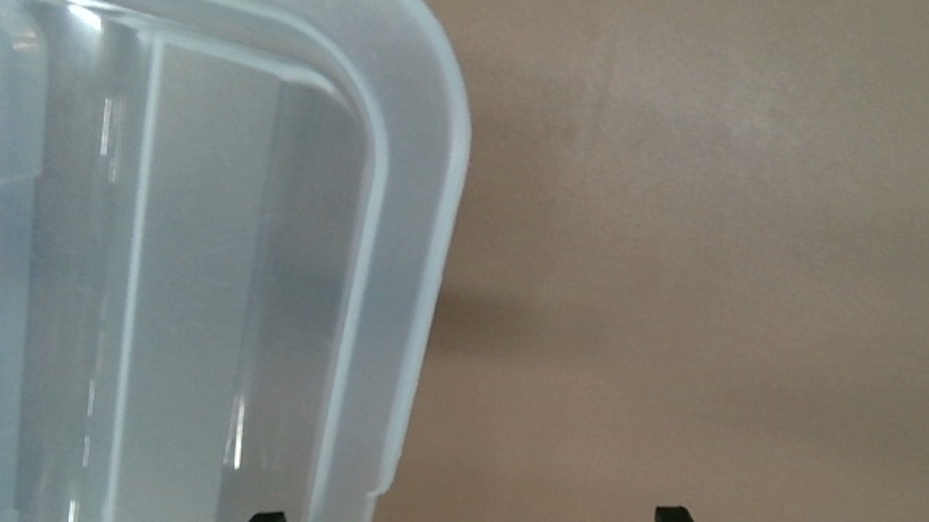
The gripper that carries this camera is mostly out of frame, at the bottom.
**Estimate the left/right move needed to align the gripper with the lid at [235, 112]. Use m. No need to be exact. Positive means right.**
-0.12

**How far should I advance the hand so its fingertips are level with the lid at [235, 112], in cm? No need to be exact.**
14

